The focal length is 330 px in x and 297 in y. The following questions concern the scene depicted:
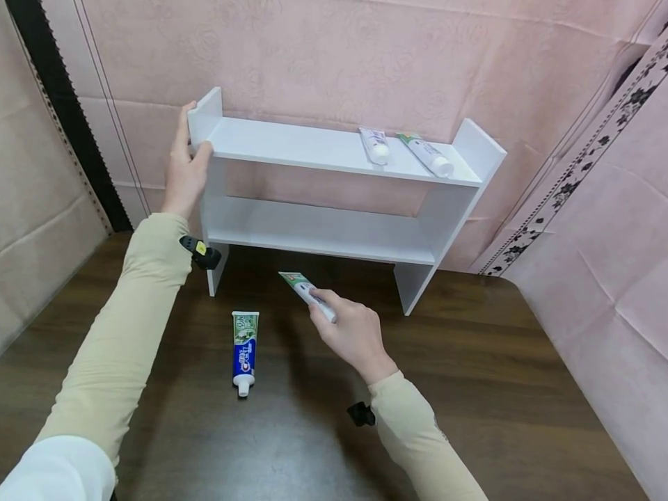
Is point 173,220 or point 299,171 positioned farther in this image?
point 299,171

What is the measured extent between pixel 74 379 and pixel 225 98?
1.635 feet

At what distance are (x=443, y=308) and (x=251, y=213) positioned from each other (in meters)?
0.474

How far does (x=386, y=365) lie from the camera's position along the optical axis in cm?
41.4

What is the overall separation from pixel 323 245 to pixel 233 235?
15.6 cm

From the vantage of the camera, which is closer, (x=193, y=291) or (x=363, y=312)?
(x=363, y=312)

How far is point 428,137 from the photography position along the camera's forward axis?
0.598 m

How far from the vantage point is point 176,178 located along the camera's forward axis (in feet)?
1.287

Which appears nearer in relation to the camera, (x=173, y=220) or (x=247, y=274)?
(x=173, y=220)

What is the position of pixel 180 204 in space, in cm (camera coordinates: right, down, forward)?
(-18.8, -6.3, 38.8)

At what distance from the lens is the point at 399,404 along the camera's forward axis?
1.274 feet

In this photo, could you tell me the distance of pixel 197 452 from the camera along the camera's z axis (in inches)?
17.11

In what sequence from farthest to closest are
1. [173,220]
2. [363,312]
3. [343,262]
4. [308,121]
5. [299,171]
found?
1. [343,262]
2. [299,171]
3. [308,121]
4. [363,312]
5. [173,220]

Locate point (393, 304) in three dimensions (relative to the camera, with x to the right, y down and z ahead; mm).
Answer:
(129, 130, 735)

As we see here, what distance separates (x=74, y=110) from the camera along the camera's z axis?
1.794 ft

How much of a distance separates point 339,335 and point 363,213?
1.096 feet

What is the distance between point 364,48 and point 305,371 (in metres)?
0.581

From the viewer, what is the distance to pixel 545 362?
2.247 ft

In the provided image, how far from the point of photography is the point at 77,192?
64.6 centimetres

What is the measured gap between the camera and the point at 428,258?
2.009 feet

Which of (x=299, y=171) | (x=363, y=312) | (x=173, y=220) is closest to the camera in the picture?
(x=173, y=220)

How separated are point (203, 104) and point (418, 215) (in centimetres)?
47.7

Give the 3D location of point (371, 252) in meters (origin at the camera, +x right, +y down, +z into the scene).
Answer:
(0.066, 0.004, 0.595)
